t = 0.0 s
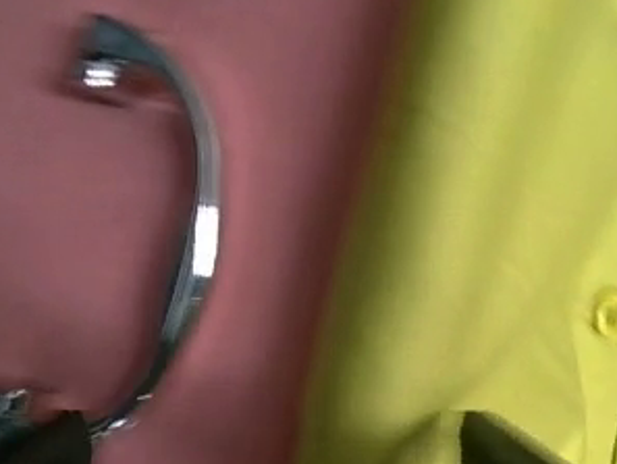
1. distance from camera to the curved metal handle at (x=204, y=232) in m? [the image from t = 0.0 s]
0.16
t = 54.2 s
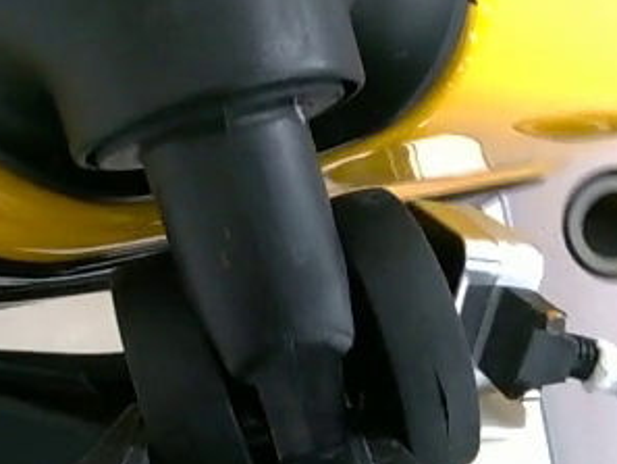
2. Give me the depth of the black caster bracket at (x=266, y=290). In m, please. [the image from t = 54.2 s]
0.12
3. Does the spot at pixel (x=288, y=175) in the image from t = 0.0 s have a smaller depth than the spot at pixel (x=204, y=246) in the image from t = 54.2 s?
no
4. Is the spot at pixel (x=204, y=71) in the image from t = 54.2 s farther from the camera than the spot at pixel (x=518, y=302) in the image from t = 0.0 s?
no
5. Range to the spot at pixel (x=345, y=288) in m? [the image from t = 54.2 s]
0.13
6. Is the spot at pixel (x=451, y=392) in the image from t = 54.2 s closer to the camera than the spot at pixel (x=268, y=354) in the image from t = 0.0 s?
yes
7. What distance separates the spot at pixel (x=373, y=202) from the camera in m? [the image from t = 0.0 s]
0.15
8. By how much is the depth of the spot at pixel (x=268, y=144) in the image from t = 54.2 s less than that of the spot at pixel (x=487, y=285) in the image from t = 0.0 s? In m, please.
0.03
